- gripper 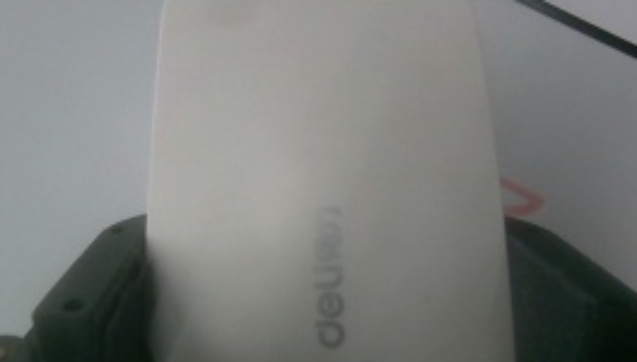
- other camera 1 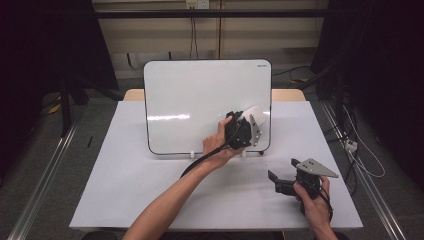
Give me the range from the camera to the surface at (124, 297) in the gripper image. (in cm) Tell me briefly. Roughly 7.1 centimetres from the viewpoint.
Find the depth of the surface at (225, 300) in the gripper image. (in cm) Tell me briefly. 7.9 centimetres or so.
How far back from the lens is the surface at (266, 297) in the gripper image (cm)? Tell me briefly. Roughly 7.9 centimetres.
